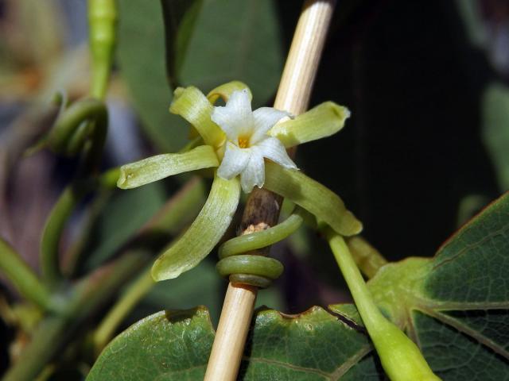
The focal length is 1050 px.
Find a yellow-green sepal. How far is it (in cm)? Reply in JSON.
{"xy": [200, 231], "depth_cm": 16.3}
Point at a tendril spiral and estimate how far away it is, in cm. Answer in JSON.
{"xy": [253, 262], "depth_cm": 16.4}
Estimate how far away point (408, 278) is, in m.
0.190
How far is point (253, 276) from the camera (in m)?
0.163
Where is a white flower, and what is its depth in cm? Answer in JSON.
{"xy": [249, 140], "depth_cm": 16.9}
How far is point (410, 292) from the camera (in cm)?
18.8
